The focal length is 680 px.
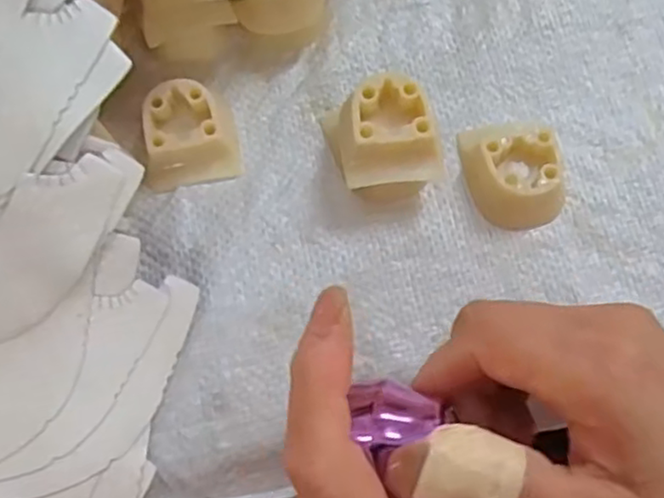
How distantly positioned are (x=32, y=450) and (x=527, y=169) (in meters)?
0.211

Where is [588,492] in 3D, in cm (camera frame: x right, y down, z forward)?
(6.3, 6.0, 16.3)

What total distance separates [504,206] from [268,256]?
0.314 ft

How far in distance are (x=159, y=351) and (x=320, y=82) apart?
13.3 centimetres

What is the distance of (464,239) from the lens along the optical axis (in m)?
0.274

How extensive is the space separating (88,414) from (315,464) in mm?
122

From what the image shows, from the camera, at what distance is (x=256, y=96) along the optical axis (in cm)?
29.5

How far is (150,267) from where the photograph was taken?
0.893ft

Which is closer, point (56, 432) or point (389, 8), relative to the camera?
point (56, 432)

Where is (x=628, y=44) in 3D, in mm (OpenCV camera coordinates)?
(131, -90, 300)

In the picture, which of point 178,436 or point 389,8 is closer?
point 178,436

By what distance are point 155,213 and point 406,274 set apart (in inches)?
4.18

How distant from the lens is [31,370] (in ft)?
0.797

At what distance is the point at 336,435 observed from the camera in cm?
15.8

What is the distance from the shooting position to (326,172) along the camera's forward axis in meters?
0.284

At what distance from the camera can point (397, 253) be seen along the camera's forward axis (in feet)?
0.893

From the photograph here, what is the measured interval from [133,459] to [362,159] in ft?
0.456

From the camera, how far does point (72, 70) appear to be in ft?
0.705

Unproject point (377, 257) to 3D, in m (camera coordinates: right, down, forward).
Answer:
(0.018, 0.004, 0.271)

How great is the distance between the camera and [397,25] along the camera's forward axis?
0.992ft
